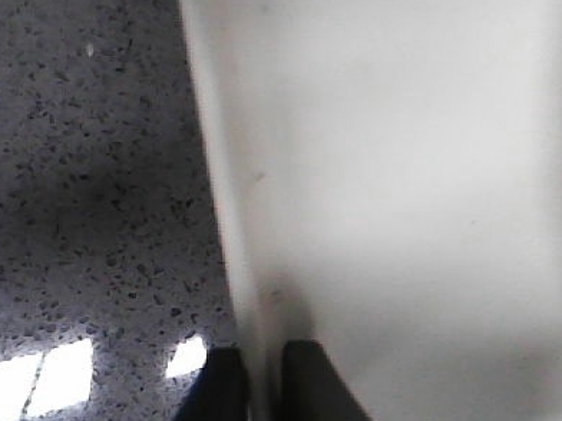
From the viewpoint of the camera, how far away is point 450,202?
0.421 feet

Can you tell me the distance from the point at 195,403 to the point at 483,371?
6.6 centimetres

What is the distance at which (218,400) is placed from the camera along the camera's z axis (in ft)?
0.312

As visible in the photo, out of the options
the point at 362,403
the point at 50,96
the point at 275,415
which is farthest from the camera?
the point at 50,96

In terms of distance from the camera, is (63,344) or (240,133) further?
(63,344)

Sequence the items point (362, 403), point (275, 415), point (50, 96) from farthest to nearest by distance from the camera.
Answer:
point (50, 96) → point (362, 403) → point (275, 415)

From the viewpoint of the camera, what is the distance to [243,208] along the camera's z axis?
0.123 m

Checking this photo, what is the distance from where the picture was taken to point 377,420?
5.31 inches

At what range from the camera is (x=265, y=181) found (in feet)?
0.404

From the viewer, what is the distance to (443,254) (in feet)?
0.426

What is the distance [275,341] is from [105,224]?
107mm

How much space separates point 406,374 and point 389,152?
4.2cm

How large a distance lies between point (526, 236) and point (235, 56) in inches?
2.47

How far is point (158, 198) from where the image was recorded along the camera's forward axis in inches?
8.67

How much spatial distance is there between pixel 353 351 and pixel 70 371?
0.119m

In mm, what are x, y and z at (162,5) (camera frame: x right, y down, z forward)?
(-37, -64, 220)

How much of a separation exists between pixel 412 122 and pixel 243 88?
0.030m

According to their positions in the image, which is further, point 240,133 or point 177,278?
point 177,278

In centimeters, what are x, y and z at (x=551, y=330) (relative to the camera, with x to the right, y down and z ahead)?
(5.2, 2.3, 13.7)

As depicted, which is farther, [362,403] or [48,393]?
[48,393]

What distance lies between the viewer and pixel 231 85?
0.119m

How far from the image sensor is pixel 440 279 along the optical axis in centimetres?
13.1

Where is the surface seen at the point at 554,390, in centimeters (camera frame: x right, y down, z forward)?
(5.3, 3.5, 14.1)
